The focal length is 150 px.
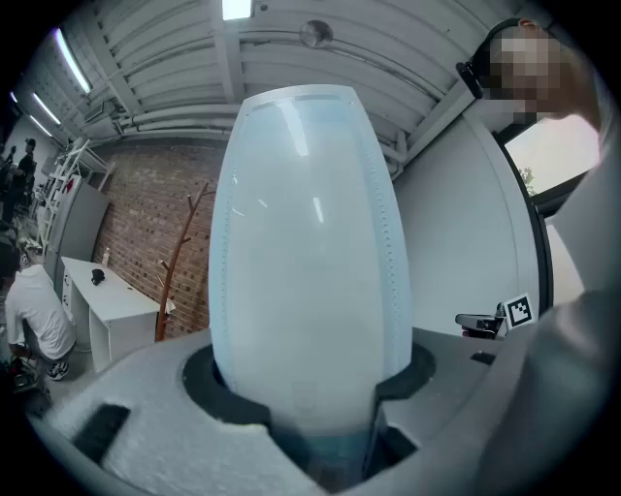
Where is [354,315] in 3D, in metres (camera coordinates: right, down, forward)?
(0.021, 0.032, 0.064)

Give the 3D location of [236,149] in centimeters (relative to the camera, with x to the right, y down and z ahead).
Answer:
(-4.9, -6.4, 8.0)

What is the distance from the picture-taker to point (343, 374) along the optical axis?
58mm

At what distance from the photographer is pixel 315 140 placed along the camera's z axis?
8.0cm

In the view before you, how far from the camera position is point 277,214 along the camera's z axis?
0.073 meters

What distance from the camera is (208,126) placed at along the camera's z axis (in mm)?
1149

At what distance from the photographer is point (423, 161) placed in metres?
1.134

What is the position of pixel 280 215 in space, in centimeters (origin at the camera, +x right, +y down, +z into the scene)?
(-1.5, -1.6, 7.3)

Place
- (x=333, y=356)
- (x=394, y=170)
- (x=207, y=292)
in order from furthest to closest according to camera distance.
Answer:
(x=394, y=170) > (x=207, y=292) > (x=333, y=356)

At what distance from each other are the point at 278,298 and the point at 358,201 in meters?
0.064

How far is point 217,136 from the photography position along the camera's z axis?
1.298 m

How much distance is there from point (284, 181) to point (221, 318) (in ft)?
0.261

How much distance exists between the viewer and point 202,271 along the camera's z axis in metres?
1.064

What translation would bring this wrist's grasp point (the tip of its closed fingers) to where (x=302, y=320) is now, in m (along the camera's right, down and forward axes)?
(-0.012, -0.019, -0.046)

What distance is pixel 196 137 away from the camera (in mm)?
1274

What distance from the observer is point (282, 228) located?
7.2cm

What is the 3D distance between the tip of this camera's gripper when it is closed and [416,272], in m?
1.185

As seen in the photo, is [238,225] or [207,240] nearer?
[238,225]

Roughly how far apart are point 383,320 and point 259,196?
9.1cm

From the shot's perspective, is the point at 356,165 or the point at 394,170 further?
the point at 394,170

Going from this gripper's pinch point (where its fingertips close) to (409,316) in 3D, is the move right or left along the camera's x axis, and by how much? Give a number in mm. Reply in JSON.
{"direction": "right", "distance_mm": 42}

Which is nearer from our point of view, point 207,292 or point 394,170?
point 207,292

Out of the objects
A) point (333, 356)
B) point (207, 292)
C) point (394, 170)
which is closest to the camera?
point (333, 356)

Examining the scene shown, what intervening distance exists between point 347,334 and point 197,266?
140.7 centimetres

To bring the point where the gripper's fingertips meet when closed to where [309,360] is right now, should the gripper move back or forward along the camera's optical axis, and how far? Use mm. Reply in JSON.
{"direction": "back", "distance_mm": 50}
